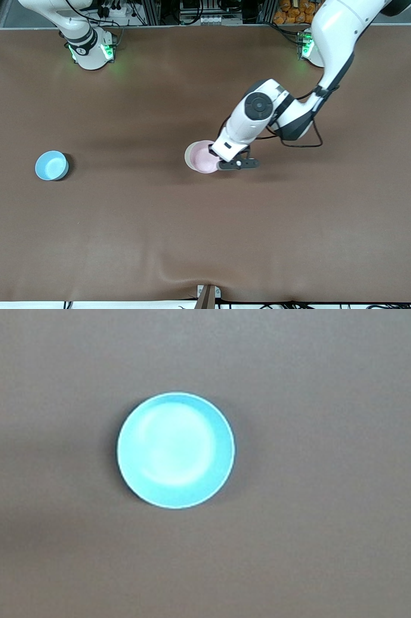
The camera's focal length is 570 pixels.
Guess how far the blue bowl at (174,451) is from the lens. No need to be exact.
625 mm
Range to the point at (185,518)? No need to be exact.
647 mm
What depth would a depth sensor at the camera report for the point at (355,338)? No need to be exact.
638 mm
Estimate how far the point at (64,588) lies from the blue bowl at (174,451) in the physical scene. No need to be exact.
203 mm
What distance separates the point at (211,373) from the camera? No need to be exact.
623 mm
